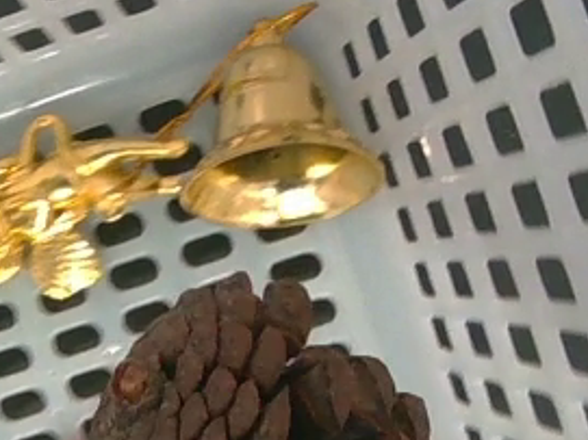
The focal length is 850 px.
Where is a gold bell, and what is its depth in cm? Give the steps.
Pixel: (285, 167)
Opposite edges: (228, 59), (297, 222)
Apparent size = sqrt((297 - 228)**2 + (222 - 59)**2) = 177 px
Physical size ~ 3.4 cm
Distance = focal length * physical size / apparent size = 850 * 3.4 / 177 = 16.3 cm
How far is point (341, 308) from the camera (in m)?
0.171
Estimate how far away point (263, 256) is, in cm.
17.2
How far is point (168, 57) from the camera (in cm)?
16.6
